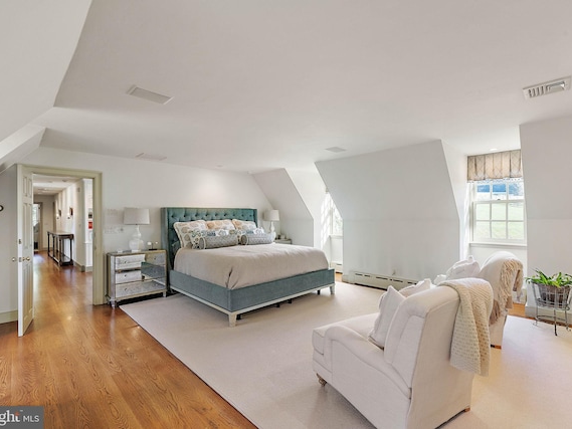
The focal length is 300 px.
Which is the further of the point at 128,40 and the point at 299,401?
the point at 299,401

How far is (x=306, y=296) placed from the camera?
4.96m

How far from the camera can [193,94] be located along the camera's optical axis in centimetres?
253

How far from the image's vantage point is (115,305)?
15.2 feet

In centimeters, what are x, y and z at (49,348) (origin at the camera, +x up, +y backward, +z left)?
(-142, -321, 249)

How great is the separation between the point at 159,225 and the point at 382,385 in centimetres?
484

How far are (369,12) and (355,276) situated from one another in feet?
16.6

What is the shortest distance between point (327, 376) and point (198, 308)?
2741 millimetres

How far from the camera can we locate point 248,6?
56.9 inches

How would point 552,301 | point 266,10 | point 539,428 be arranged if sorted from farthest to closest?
point 552,301
point 539,428
point 266,10

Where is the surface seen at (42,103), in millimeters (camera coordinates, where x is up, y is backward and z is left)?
(827, -2271, 1815)

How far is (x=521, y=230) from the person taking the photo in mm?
4629

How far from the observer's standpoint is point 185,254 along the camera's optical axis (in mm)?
4870

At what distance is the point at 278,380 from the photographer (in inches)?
98.4

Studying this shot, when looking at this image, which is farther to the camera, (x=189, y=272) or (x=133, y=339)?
(x=189, y=272)

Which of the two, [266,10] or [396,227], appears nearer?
[266,10]

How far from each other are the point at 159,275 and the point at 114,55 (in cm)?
392

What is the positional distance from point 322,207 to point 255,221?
163cm

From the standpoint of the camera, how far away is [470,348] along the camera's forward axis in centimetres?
160

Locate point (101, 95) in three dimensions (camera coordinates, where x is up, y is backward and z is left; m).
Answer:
(0.98, -2.51, 1.53)

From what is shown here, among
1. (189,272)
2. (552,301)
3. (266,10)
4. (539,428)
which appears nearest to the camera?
(266,10)

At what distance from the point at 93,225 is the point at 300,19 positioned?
4669 mm

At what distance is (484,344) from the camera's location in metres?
1.66
